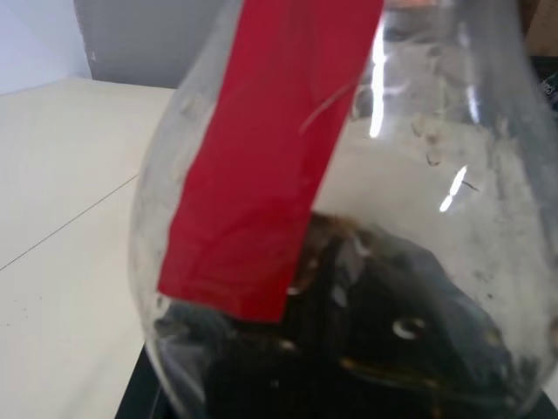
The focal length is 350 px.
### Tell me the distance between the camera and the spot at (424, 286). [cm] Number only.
7.9

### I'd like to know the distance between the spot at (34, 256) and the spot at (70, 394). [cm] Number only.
13.1

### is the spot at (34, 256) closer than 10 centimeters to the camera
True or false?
false

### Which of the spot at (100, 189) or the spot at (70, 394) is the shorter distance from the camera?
spot at (70, 394)

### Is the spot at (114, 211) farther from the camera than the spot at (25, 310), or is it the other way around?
spot at (114, 211)

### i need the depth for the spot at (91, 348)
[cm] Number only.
19.6

